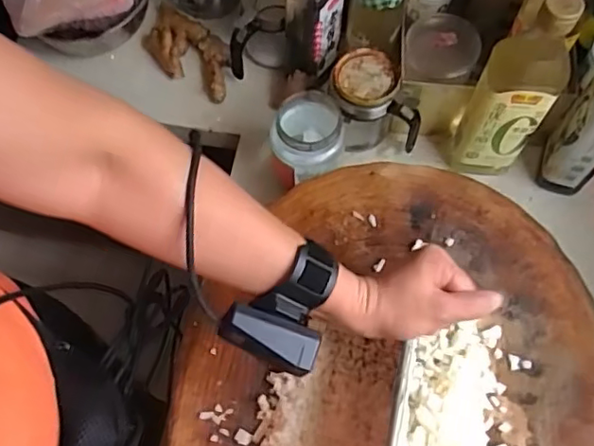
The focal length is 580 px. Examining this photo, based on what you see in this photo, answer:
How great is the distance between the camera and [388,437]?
47.1cm

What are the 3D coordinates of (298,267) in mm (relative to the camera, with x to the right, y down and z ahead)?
(1, 31, 408)

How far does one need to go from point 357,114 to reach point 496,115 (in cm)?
14.1

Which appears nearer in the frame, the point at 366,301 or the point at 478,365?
the point at 366,301

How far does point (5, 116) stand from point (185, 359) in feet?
0.992

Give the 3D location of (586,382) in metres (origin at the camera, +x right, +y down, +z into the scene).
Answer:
(0.251, 0.138, 0.512)

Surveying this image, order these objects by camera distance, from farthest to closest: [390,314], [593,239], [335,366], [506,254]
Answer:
[593,239] → [506,254] → [335,366] → [390,314]

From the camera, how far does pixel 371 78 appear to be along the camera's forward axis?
63.7cm

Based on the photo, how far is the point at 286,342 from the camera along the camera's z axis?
40.5 centimetres

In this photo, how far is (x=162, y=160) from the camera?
360mm

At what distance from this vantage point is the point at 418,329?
422 millimetres

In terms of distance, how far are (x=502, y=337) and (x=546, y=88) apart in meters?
0.230

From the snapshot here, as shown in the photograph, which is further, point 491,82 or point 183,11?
point 183,11

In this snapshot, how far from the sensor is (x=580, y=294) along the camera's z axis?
1.792 ft

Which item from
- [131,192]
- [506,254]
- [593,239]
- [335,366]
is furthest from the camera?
[593,239]

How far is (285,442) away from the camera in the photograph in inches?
18.37

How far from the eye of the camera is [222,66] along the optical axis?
2.480 ft

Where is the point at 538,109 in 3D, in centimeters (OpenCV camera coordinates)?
(23.2, -10.9, 57.2)

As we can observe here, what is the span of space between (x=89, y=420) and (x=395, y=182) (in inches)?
14.24

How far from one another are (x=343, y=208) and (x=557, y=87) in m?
0.222

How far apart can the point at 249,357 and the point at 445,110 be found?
36.8cm

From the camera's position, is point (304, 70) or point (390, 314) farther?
point (304, 70)

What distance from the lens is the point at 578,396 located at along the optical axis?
1.664ft
